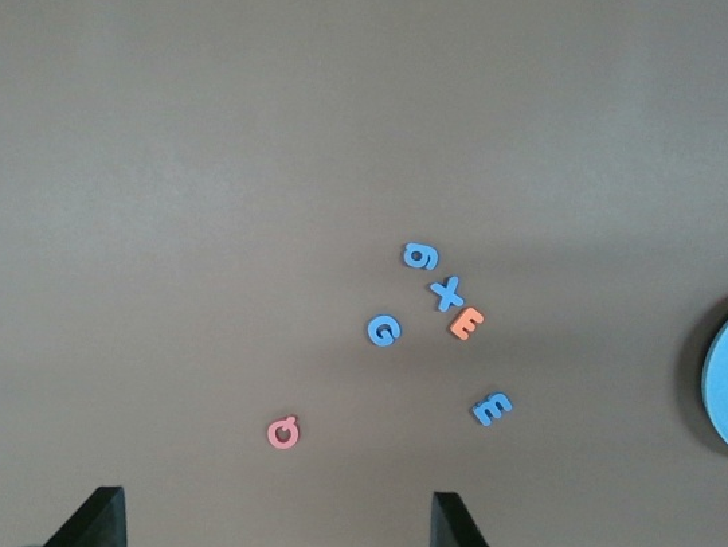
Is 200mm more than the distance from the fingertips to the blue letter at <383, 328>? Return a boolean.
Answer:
False
